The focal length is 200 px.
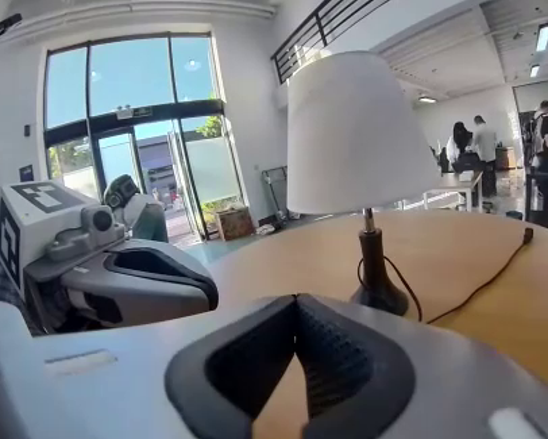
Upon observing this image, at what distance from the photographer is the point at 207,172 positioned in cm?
371.3

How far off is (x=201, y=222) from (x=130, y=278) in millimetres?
3845

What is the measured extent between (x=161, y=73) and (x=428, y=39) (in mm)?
4468

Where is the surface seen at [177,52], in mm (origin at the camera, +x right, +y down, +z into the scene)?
(-1998, -3179, 3072)

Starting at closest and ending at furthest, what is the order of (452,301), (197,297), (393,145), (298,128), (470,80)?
1. (197,297)
2. (393,145)
3. (298,128)
4. (452,301)
5. (470,80)

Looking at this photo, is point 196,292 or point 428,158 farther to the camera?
point 428,158

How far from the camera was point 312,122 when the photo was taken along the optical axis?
7.18 inches

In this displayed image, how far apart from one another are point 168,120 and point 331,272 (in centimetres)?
399.0

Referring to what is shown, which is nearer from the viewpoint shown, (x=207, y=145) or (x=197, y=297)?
(x=197, y=297)

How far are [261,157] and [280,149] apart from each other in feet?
1.46

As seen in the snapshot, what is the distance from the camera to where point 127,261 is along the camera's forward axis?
15.4 cm

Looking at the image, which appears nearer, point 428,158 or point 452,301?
point 428,158

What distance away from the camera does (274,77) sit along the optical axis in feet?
12.07

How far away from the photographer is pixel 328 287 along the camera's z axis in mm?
391

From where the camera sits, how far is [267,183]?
3.91 metres

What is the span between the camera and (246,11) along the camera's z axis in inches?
116.37

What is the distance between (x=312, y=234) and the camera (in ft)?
2.38

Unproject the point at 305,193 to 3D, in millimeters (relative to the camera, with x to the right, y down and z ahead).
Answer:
(32, -26, 202)

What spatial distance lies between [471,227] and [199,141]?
4001 millimetres

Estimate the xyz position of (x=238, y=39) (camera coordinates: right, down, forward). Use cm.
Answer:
(-84.2, -361.9, 325.2)

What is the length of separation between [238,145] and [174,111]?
4.344 ft

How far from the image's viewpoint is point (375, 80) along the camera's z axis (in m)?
0.16

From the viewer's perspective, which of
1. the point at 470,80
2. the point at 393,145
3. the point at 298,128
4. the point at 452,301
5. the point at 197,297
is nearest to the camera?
the point at 197,297
